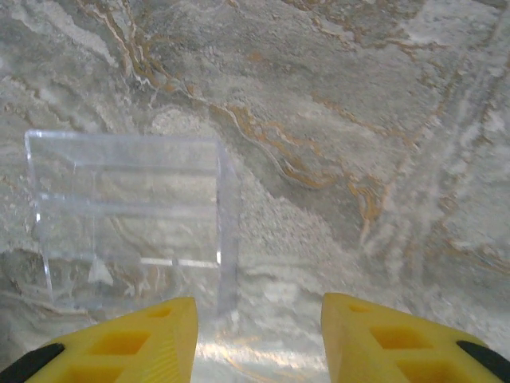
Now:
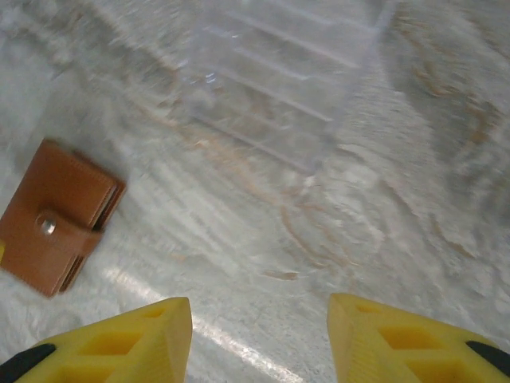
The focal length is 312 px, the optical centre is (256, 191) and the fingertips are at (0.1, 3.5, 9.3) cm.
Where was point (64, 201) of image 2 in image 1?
out of view
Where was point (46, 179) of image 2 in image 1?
out of view
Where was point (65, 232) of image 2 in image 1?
out of view
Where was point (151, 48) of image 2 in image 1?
[26, 245]
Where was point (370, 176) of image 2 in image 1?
[290, 289]
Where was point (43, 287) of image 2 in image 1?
out of view
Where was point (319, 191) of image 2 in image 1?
[249, 322]
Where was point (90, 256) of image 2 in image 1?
out of view
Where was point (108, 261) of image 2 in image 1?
out of view
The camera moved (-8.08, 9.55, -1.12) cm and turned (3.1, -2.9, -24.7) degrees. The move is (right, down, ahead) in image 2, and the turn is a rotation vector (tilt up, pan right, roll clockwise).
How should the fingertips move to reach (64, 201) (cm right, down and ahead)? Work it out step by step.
In image 1: out of view, so can't triangulate
Depth by eye ≈ 23.0 cm
Right of the camera ≈ -14.3 cm
Down from the camera ≈ 0.7 cm
Offset = (right, down, depth) - fingertips = (-14.3, 0.7, 23.0) - (0.1, 3.5, 9.3) = (-14.4, -2.8, 13.7) cm
Would closing now pinch that exact spot? no
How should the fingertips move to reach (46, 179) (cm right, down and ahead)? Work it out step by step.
In image 1: out of view, so can't triangulate
Depth by eye ≈ 23.1 cm
Right of the camera ≈ -15.7 cm
Down from the camera ≈ -1.0 cm
Offset = (right, down, depth) - fingertips = (-15.7, -1.0, 23.1) - (0.1, 3.5, 9.3) = (-15.8, -4.5, 13.8) cm
Would closing now pinch that exact spot? no
